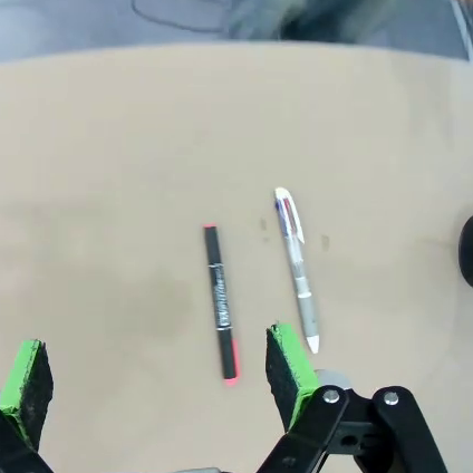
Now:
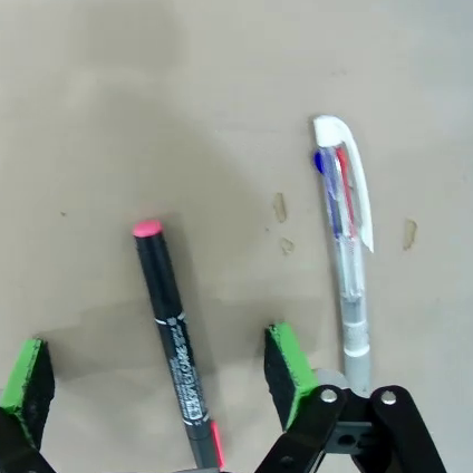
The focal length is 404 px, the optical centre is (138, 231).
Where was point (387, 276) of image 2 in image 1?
[316, 262]
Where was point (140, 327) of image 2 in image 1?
[202, 275]
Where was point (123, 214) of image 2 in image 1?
[200, 222]
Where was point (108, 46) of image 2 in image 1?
[200, 158]
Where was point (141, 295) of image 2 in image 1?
[204, 259]
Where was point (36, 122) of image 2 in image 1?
[170, 182]
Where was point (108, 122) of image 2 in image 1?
[197, 185]
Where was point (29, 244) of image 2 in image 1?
[159, 231]
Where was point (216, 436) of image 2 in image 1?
[236, 350]
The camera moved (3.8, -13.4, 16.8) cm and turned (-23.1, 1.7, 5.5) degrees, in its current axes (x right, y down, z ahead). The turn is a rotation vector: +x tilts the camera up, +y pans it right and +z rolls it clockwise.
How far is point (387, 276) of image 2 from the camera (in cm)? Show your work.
Match in image 1: (316, 262)
Lens distortion: too large to triangulate
Depth: about 13.9 cm
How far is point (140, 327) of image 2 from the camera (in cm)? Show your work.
Match in image 1: (202, 275)
Lens distortion: small
Corrected for the turn = (202, 275) rotated by (23.1, -1.7, -5.5) degrees = (188, 103)
Parallax in y = 103 - 327 = -224 px
Pixels from centre = 103 - 231 = -128 px
Depth = (focal length * move down - pixels from centre * move ahead) / parallax = (404 * (-13.4) - (-128) * 16.8) / (-224) = (-5413.6 - (-2150.4)) / (-224) = -3263.2 / (-224) = 14.6 cm
